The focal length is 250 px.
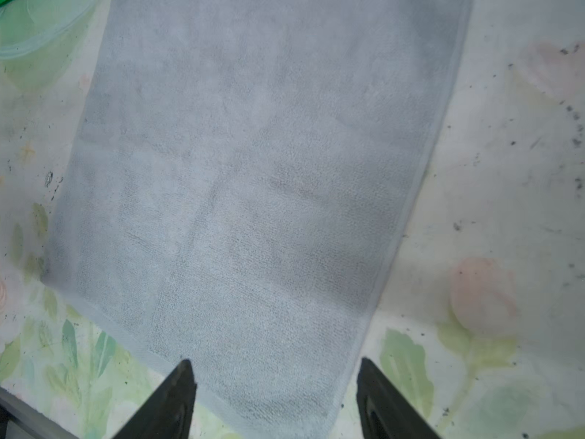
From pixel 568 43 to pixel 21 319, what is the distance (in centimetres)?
53.3

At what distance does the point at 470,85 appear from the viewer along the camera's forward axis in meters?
0.168

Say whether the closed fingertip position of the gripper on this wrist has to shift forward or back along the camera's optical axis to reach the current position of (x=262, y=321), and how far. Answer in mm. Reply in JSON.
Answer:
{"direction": "forward", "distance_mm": 95}

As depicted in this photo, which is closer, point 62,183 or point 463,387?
point 463,387

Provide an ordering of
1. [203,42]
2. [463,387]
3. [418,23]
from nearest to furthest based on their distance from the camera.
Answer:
[463,387] → [418,23] → [203,42]

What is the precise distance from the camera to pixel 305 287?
0.181 metres

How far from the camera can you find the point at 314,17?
0.659ft

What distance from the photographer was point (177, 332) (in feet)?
0.674

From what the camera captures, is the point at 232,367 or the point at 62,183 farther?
the point at 62,183

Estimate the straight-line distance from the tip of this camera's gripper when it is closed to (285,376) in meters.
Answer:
0.102

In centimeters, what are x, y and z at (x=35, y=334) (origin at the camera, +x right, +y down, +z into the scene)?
(-29.8, 12.3, 25.6)

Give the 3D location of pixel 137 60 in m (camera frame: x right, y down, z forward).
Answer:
(-0.161, -0.152, 0.249)

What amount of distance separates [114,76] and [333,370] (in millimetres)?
338

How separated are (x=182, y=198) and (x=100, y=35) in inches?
8.48

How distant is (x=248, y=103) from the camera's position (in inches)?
8.22

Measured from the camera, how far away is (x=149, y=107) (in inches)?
9.38

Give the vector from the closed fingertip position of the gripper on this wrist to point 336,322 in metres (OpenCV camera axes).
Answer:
(0.038, 0.013, 0.081)

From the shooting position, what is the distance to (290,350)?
17.9cm

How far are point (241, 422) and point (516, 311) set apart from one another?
199 millimetres

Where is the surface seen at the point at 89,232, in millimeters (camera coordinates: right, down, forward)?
(-217, 13, 246)

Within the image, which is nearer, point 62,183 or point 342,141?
point 342,141

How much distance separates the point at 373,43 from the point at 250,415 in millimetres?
274

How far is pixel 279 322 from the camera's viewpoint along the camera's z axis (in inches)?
7.21

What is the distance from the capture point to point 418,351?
15.8cm

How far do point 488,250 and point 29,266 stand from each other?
1.468 ft

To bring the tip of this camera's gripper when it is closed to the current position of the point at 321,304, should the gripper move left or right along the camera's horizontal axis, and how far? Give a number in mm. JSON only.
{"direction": "right", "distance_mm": 28}

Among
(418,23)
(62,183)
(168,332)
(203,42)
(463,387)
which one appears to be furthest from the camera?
(62,183)
